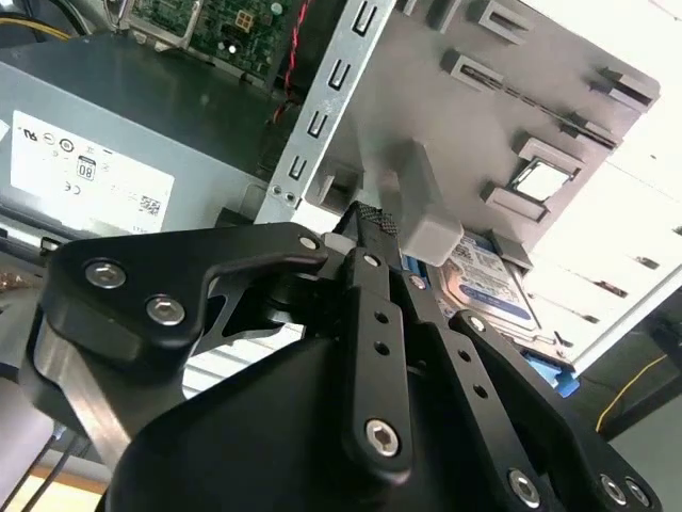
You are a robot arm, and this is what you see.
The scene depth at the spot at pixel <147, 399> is 68 millimetres.
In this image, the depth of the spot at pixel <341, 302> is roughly 102 millimetres.
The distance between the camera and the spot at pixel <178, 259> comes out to 84 millimetres.
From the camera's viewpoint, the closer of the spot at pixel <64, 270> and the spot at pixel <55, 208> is the spot at pixel <64, 270>.
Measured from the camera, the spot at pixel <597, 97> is 323 millimetres away.
